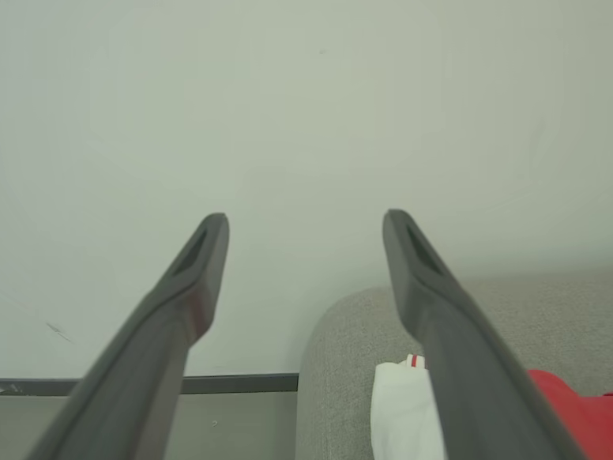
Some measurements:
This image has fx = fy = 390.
* **the surface at (13, 333) range from camera:** 694 mm.
* **the surface at (420, 10)-the surface at (246, 428) closer to camera:** The surface at (420, 10).
* **the surface at (246, 428) / the surface at (394, 106) distance:** 578 mm.
* **the surface at (235, 44) distance from viewpoint:** 428 mm.
* **the surface at (242, 153) camera depth:** 499 mm.
